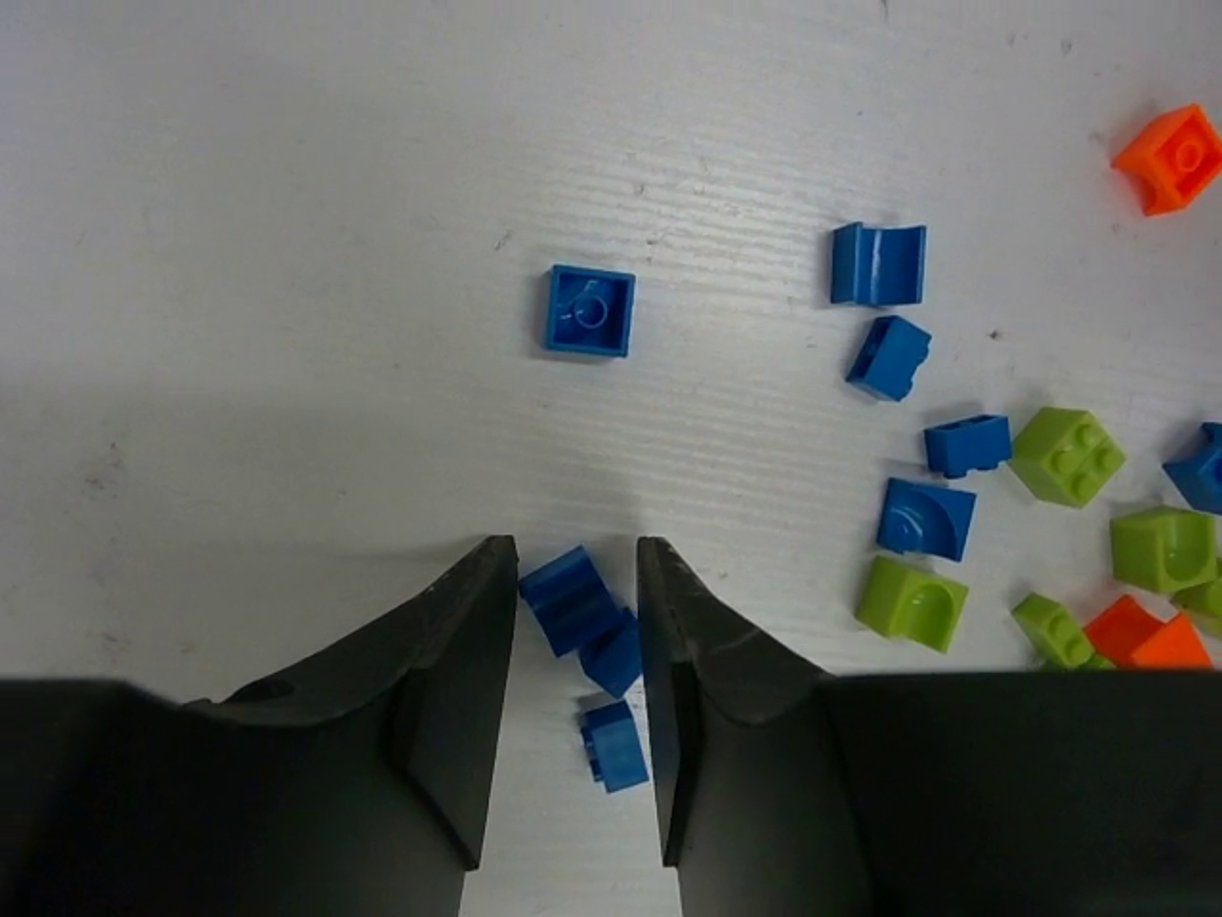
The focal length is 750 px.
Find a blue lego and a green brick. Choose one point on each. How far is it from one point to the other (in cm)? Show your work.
Blue lego: at (875, 262), depth ~ 15.3 cm
Green brick: at (1066, 457), depth ~ 15.8 cm
Gap in the image plane ~ 5.9 cm
Depth gap = 15.8 - 15.3 = 0.5 cm
Straight-line distance = sqrt(gap in the image plane**2 + depth gap**2) = sqrt(5.9**2 + 0.5**2) = 5.9 cm
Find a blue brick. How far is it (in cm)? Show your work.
Pixel: (892, 352)
Opposite edges: (872, 392), (908, 321)
Size in the image = sqrt((908 - 872)**2 + (392 - 321)**2) = 80 px
Actual size ~ 1.7 cm
Distance = focal length * actual size / size in the image = 750 * 1.7 / 80 = 15.9 cm
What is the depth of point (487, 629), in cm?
11.8
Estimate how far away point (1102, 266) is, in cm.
16.9
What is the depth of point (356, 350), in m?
0.142
